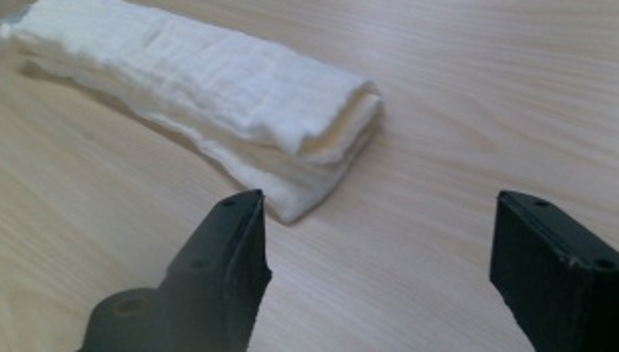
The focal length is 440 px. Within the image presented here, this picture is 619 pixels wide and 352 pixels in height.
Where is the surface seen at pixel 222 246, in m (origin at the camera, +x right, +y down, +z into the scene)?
(-0.015, 0.012, 0.078)

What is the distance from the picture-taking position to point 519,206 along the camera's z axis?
87mm

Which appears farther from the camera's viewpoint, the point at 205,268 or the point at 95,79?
the point at 95,79

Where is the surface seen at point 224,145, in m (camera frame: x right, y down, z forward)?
(-0.043, -0.015, 0.226)

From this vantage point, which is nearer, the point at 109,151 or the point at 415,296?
the point at 415,296

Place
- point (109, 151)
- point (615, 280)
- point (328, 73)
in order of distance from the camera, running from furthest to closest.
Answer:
point (109, 151) > point (328, 73) > point (615, 280)

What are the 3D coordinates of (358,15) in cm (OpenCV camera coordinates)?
(3.3, -10.5, 29.0)

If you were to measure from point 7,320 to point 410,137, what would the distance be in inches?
7.69

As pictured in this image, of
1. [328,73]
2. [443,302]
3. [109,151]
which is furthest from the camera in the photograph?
[109,151]

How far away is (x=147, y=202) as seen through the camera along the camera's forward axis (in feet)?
0.718

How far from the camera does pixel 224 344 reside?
7.1 cm

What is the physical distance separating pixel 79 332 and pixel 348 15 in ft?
0.775

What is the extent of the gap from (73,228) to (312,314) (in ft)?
0.431

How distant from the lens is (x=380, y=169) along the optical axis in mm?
199

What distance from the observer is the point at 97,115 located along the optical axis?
10.94 inches

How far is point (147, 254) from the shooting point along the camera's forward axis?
19.7 centimetres

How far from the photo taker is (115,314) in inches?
2.61

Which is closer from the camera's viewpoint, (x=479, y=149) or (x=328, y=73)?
(x=479, y=149)

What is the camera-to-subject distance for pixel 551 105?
0.662 ft

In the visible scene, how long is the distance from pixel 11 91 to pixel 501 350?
0.349 m

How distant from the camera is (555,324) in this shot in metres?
0.072

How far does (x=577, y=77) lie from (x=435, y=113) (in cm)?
7.3

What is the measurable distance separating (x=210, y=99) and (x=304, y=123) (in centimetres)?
5.8
